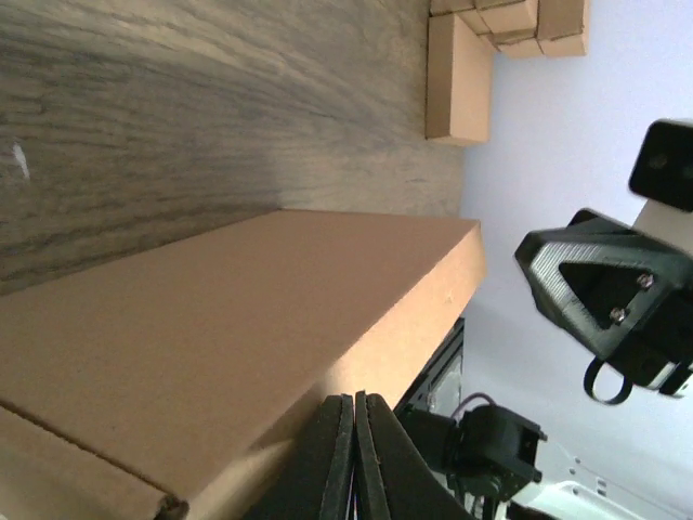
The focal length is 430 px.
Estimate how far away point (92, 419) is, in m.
0.080
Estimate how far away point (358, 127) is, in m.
0.368
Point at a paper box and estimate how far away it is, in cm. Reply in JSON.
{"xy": [564, 18], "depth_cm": 51.2}
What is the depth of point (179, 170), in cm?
21.1
